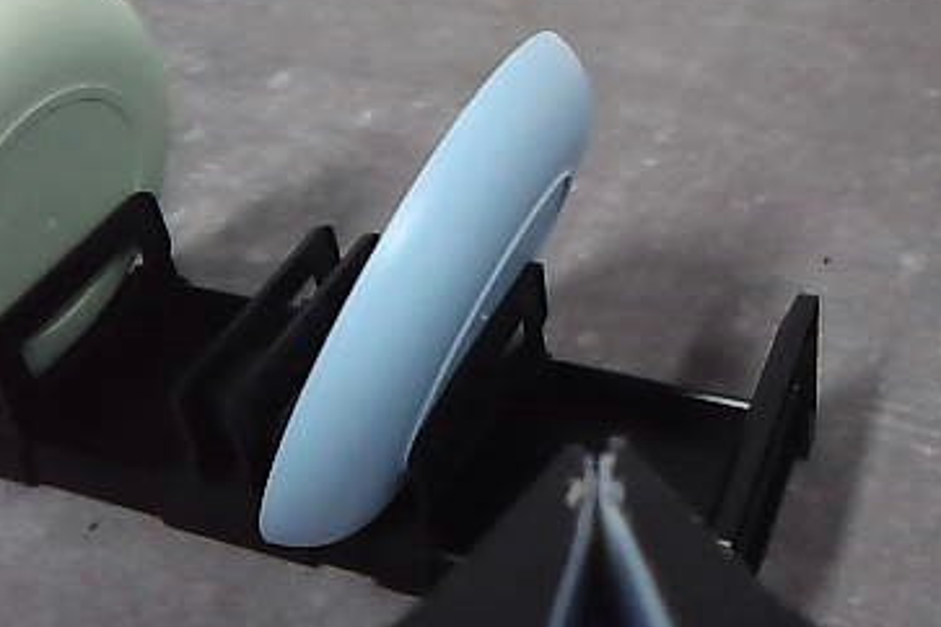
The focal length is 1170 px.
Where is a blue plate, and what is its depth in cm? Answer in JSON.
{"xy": [483, 203], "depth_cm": 33.0}
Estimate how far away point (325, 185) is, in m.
0.647
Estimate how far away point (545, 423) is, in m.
0.487
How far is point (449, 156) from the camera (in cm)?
32.4
